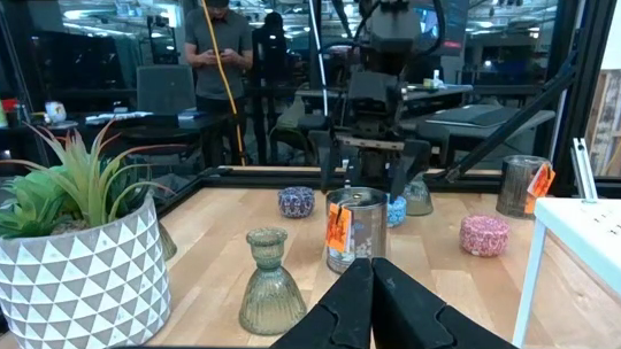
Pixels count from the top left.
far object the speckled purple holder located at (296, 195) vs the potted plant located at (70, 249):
The speckled purple holder.
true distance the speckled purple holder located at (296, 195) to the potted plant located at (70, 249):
0.378 meters.
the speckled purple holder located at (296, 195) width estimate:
0.058 meters.
